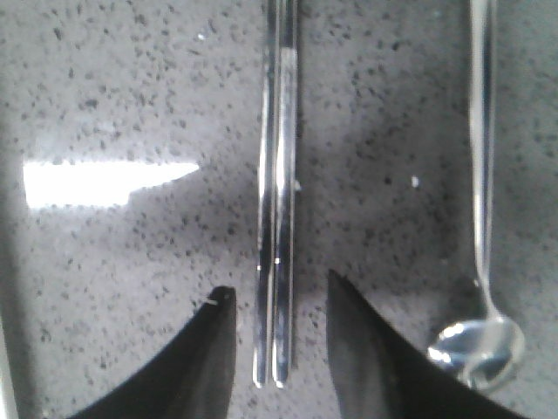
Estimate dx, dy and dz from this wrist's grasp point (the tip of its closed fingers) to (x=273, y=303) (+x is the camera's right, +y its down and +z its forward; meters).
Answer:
(-0.004, 0.005, 0.037)

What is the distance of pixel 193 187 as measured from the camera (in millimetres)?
141

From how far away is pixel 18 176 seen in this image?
0.138m

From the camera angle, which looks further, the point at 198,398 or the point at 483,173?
the point at 483,173

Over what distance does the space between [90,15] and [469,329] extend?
16.2cm

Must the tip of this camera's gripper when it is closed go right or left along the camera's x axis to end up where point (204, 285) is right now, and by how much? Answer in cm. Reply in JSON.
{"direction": "left", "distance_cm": 2.8}

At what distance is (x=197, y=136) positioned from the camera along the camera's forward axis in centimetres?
13.7

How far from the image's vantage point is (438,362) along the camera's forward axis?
0.159m

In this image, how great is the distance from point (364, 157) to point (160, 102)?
67 mm

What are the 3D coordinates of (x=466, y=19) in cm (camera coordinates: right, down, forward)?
(5.7, -5.4, 13.1)

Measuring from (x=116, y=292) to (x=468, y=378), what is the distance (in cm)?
13.1

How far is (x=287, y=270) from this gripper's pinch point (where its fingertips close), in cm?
3.3

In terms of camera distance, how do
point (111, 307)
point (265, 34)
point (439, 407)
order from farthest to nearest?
point (111, 307) → point (265, 34) → point (439, 407)

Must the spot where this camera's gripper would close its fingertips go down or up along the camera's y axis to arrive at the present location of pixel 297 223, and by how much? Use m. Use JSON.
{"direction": "up", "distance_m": 0.024}

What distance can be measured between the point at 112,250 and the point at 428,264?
109 mm

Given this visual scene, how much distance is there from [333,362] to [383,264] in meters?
0.052

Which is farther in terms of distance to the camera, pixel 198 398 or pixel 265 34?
pixel 265 34

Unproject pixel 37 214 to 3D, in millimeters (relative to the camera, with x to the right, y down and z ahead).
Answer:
(-78, 5, 141)

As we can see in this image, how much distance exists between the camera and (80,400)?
161 millimetres

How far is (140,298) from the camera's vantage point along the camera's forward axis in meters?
0.151

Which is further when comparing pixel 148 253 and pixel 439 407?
pixel 148 253

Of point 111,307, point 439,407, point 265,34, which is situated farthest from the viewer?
point 111,307

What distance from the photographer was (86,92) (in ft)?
0.434

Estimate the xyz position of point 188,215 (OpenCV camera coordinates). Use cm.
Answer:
(-2.9, 0.5, 14.3)

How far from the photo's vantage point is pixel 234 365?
0.108m

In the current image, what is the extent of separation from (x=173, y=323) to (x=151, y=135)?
6.7 centimetres

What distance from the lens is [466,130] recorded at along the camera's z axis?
5.49 inches
